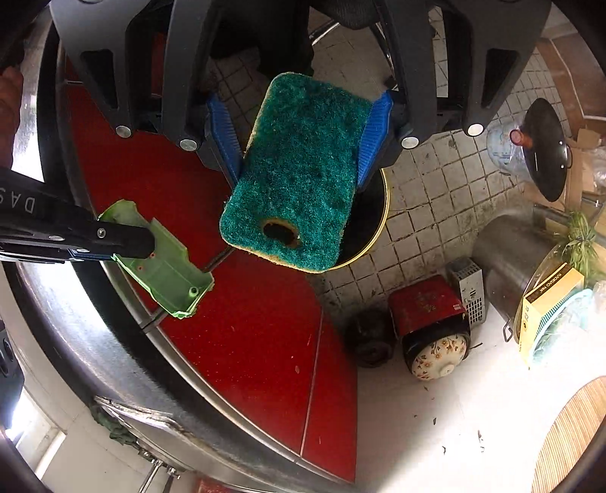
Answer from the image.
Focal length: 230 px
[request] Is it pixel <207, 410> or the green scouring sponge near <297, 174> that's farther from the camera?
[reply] Pixel <207, 410>
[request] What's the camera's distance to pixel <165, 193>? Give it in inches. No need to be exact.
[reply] 13 inches
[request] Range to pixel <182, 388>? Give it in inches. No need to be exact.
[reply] 7 inches
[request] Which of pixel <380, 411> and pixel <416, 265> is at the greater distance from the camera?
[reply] Pixel <416, 265>
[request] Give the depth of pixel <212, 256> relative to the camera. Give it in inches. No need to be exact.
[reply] 15 inches
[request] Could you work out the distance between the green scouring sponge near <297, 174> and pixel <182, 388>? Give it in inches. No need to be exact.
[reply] 9 inches
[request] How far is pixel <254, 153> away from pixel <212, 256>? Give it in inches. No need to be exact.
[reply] 13 inches
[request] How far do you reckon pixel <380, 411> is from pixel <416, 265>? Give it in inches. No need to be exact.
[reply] 24 inches
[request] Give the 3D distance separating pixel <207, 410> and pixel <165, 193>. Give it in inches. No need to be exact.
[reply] 12 inches
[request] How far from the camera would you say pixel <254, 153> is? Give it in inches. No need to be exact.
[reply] 4 inches
